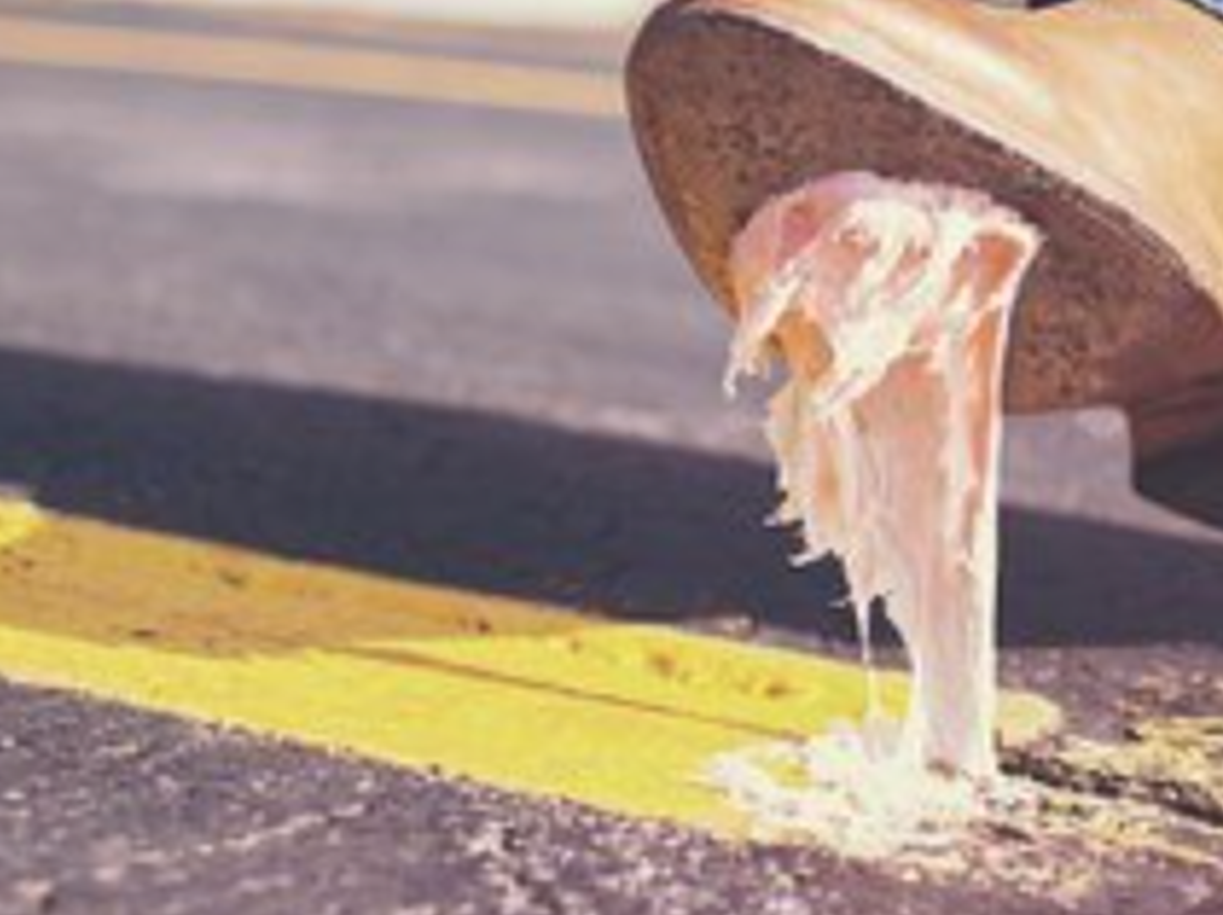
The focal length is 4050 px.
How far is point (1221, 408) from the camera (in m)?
1.226
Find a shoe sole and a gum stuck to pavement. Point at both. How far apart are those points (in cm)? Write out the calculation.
Shoe sole: at (1082, 291), depth ≈ 114.8 cm
Gum stuck to pavement: at (890, 480), depth ≈ 114.6 cm
Gap across the image ≈ 7.6 cm
Depth gap = 114.8 - 114.6 = 0.2 cm
Distance = √(gap across the image² + depth gap²) = √(7.6² + 0.2²) = 7.6 cm
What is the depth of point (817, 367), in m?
1.125
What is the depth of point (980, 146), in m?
1.090
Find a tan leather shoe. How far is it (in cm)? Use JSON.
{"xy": [1131, 216], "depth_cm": 112.0}
